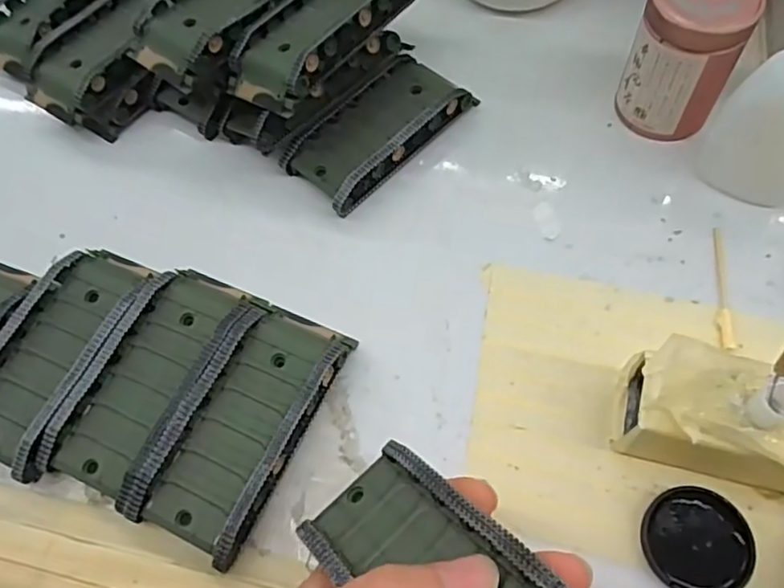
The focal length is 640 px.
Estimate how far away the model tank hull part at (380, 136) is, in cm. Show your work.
Endpoints: (313, 184), (440, 75)
Physical span ≈ 8.2 cm
Span in pixels = √((440 - 313)² + (184 - 75)²) = 167 px
Distance from the camera = focal length × physical span / span in pixels = 640 × 8.2 / 167 = 31.4 cm
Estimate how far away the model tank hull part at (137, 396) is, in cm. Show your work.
Endpoints: (211, 279), (87, 483)
Physical span ≈ 9.5 cm
Span in pixels = √((211 - 87)² + (483 - 279)²) = 239 px
Distance from the camera = focal length × physical span / span in pixels = 640 × 9.5 / 239 = 25.4 cm
